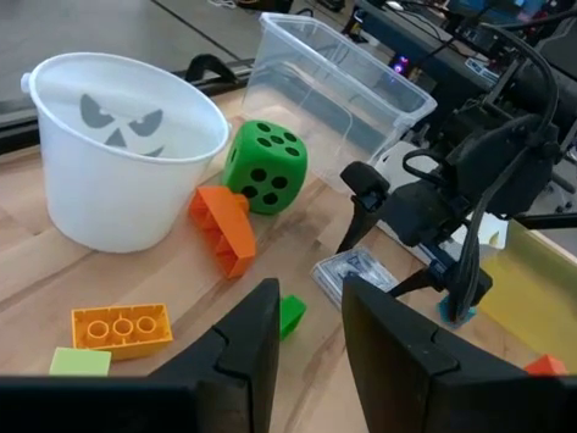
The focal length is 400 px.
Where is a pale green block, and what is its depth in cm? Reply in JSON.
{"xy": [75, 361], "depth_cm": 23.6}
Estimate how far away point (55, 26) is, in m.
2.505
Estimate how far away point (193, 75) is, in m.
0.655
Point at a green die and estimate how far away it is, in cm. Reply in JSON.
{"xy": [265, 172], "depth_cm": 42.8}
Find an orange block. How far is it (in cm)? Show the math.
Pixel: (126, 331)
Opposite edges: (72, 335), (169, 329)
Size in the image = √((169 − 72)² + (335 − 329)²) = 97 px
Real size ≈ 6.3 cm
Depth = focal length × real size / size in the image = 400 × 6.3 / 97 = 26.0 cm
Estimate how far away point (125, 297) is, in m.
0.317
